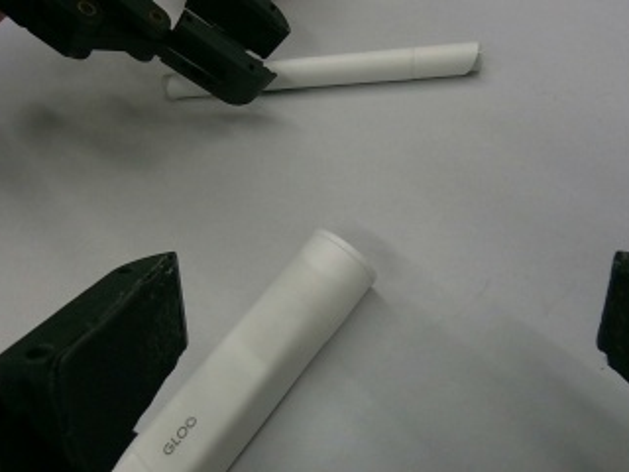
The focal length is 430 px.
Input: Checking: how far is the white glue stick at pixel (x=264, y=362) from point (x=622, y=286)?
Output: approximately 85 millimetres
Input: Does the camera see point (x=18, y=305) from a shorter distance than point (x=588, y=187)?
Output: no
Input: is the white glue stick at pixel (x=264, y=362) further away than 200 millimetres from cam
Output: no
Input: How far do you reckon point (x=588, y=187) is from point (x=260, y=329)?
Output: approximately 117 millimetres
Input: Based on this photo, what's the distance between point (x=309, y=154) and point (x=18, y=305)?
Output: approximately 125 millimetres
